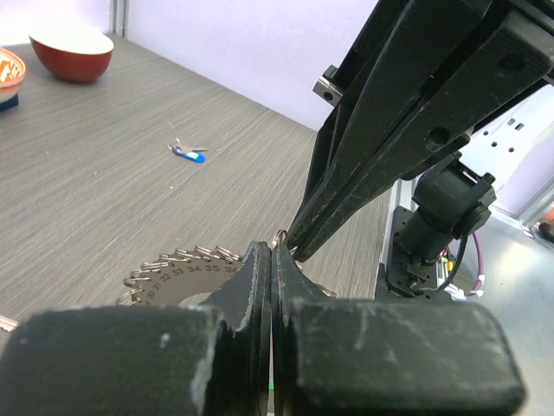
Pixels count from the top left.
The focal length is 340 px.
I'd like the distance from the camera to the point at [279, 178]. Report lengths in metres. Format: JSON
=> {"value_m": 0.537}
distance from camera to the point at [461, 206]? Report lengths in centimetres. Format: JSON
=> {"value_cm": 39.6}
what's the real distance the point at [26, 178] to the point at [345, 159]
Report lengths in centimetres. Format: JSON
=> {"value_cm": 37.9}
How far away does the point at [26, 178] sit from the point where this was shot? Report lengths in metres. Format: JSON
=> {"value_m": 0.368}
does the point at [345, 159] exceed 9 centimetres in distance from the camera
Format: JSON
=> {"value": true}
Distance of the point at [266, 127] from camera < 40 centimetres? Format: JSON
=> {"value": false}
